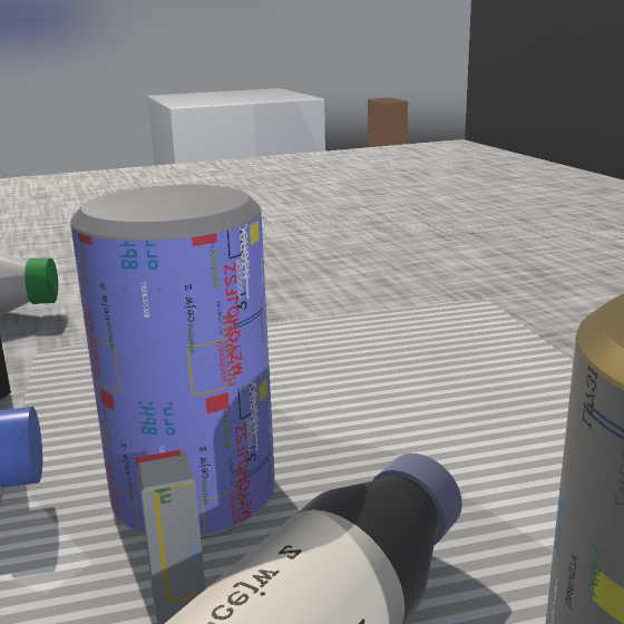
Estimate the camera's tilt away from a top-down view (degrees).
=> Approx. 69°
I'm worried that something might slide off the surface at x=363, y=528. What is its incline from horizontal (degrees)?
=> Approx. 23°
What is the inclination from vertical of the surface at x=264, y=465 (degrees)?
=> Approx. 0°
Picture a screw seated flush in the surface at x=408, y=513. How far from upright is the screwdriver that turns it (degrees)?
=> Approx. 42°
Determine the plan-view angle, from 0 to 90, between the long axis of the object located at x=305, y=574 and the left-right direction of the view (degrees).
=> Approx. 54°
